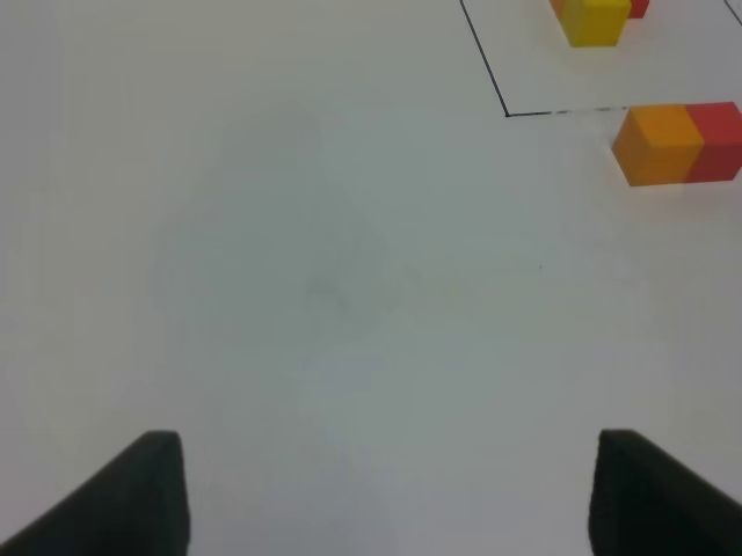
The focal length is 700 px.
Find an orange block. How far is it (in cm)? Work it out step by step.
Location: (657, 145)
Edge pixels: (613, 147), (703, 142)
Size in pixels = sqrt((703 - 613)^2 + (147 - 142)^2) = 90 px
Actual size: about 6.2 cm
Depth = focal length * actual size / size in pixels = 700 * 6.2 / 90 = 48.2 cm
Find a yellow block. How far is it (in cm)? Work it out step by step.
Location: (591, 22)
Edge pixels: (562, 23), (624, 23)
Size in pixels = 624 - 562 = 62 px
Actual size: about 5.0 cm
Depth = focal length * actual size / size in pixels = 700 * 5.0 / 62 = 56.5 cm
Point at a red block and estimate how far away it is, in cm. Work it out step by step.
Location: (717, 122)
Edge pixels: (713, 103), (713, 181)
Size in pixels = 181 - 103 = 78 px
Actual size: about 5.4 cm
Depth = focal length * actual size / size in pixels = 700 * 5.4 / 78 = 48.5 cm
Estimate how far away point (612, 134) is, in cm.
53.5
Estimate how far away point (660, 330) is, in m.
0.429
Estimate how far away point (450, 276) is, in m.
0.448
